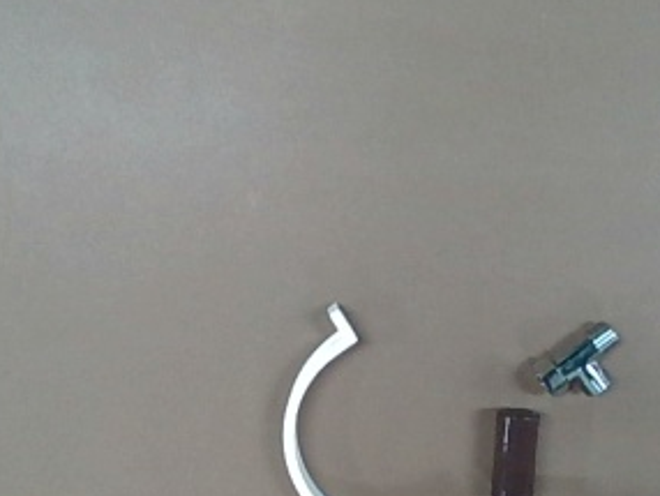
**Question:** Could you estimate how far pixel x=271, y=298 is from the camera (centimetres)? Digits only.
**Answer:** 61.3

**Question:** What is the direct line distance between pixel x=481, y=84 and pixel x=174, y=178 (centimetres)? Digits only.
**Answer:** 21.2

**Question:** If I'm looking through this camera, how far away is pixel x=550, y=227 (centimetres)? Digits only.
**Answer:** 60.7

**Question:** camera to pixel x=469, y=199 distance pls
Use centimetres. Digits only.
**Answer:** 60.8

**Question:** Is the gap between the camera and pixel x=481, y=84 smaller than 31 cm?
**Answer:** no

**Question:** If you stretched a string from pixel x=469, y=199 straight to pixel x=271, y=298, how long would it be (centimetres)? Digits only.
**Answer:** 14.9

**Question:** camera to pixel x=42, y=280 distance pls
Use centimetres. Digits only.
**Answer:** 61.7

